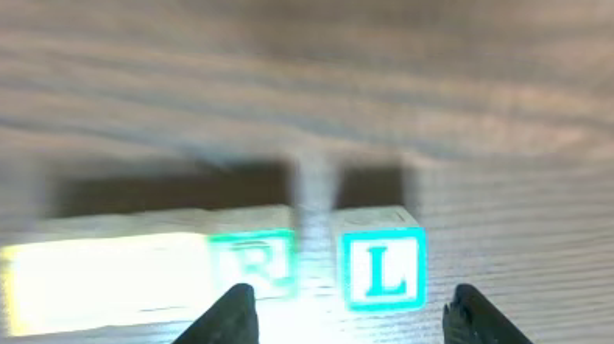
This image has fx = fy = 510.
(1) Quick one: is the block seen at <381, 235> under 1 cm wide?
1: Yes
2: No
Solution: 2: No
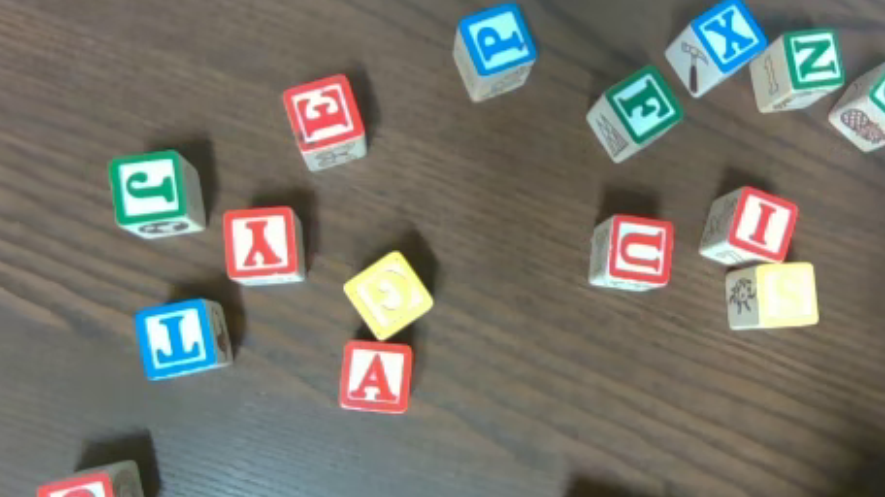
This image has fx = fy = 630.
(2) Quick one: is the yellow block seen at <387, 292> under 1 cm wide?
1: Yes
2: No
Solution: 2: No
